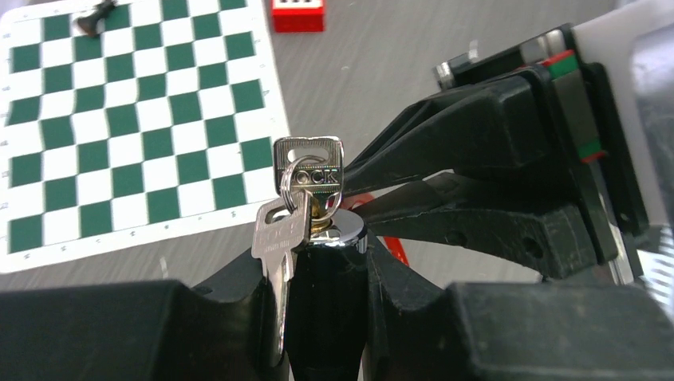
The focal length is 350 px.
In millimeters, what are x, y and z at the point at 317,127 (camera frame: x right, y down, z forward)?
(-23, -74, 406)

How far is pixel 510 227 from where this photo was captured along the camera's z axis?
0.363 ft

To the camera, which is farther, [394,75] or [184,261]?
[394,75]

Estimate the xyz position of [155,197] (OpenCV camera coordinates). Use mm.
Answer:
(-203, 8, 383)

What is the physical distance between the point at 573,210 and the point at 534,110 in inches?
1.25

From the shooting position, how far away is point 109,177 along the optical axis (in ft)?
1.270

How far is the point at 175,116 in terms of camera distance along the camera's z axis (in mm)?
406

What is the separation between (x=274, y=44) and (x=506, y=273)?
0.383 meters

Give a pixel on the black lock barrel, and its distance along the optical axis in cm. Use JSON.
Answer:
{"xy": [329, 302], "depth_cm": 9.3}

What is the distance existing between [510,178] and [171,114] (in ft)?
1.287

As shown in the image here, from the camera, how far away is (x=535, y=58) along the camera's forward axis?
100mm

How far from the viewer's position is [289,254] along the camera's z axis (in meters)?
0.086

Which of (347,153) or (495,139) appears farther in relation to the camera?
(347,153)

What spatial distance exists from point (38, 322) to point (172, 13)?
508mm

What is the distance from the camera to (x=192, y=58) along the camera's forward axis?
16.74 inches

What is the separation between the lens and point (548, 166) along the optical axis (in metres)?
0.103

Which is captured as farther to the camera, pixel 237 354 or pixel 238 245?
pixel 238 245

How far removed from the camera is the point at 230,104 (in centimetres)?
41.1
